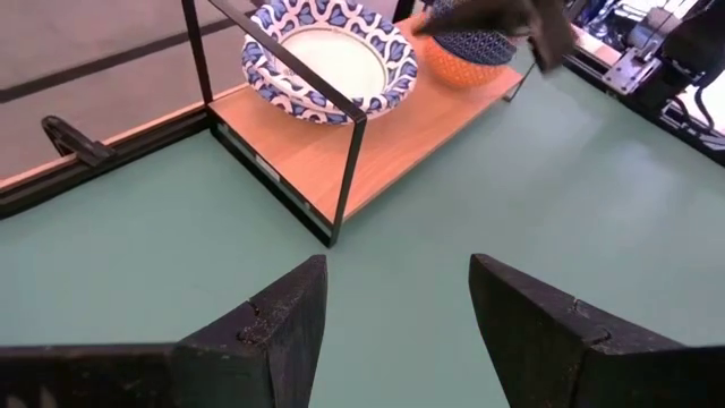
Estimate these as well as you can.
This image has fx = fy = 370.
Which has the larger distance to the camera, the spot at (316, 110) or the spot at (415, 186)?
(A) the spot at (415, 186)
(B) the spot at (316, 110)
A
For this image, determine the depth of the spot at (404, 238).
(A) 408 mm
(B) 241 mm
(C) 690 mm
A
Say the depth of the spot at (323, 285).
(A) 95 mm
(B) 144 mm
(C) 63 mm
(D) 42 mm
A
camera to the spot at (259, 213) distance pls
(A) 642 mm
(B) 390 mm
B
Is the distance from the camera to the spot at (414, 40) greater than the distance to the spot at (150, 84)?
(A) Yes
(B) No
B
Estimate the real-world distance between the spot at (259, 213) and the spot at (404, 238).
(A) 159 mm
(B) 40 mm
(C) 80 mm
A
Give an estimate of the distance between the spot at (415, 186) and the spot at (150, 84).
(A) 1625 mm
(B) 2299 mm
A
